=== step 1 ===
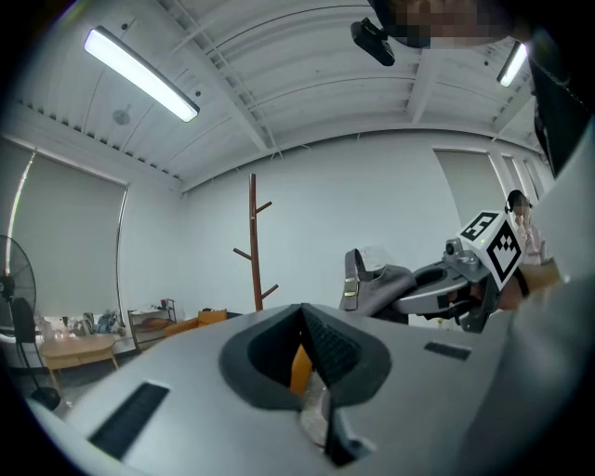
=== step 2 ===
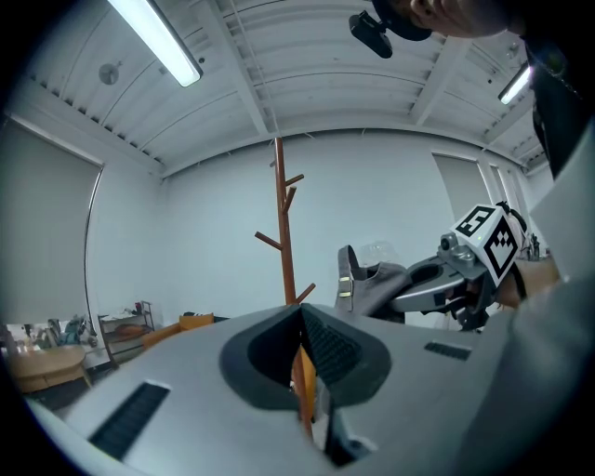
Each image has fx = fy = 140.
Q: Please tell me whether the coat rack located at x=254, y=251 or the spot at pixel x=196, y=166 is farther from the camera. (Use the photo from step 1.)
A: The spot at pixel x=196, y=166.
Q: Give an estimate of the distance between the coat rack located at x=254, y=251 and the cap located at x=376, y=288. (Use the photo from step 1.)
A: ~0.52 metres.
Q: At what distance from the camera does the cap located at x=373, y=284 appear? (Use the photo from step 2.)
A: ~0.17 metres.
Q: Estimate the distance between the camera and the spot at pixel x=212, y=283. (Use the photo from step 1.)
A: ~1.82 metres.
